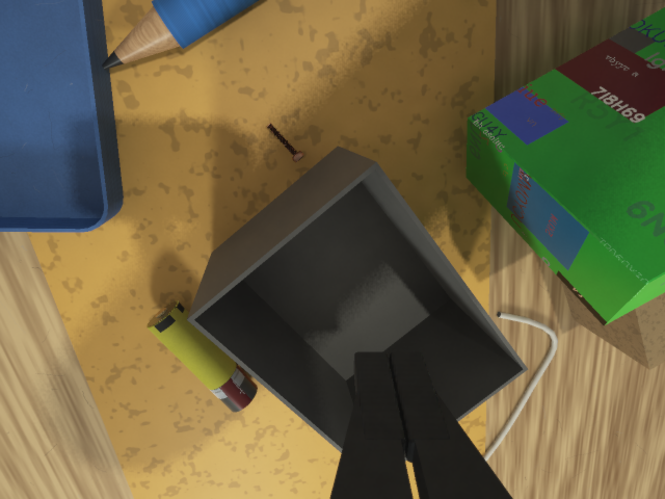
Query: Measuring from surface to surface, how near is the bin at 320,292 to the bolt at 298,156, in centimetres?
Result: 0.7
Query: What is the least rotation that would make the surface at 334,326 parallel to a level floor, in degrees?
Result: 0
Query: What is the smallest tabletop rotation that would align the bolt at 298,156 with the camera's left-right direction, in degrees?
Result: 48
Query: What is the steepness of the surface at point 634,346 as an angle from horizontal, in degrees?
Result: 90
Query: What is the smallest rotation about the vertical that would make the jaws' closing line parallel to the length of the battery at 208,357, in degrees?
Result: 57
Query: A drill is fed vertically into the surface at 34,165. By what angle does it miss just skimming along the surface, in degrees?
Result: 90
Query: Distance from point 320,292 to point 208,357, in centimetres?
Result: 6.5
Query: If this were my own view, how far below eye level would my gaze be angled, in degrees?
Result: 69
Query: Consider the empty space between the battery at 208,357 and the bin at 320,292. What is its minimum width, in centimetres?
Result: 2.7
